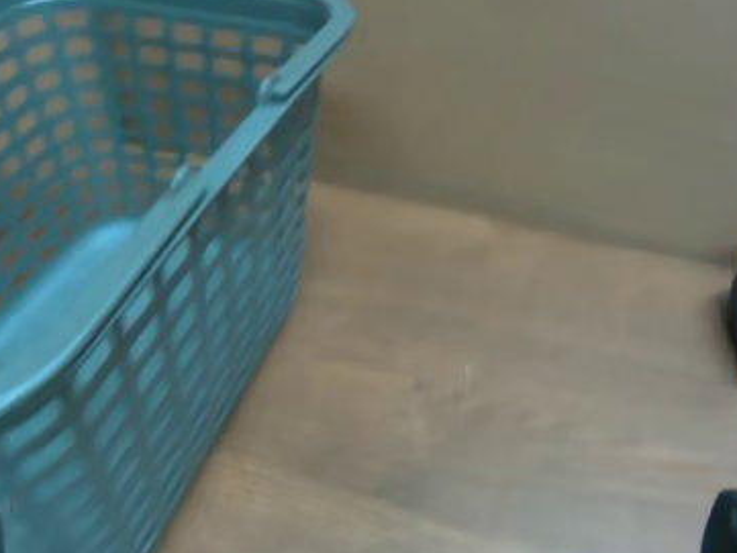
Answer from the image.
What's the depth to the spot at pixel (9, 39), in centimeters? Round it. Depth: 49cm.
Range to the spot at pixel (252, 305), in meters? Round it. It's roughly 0.46m from the lens.
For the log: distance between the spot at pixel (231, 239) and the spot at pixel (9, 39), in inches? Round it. roughly 11in
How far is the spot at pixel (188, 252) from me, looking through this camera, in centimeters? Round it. 32cm from the camera.
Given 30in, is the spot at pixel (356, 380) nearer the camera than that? yes
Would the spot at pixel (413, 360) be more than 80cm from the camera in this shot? no
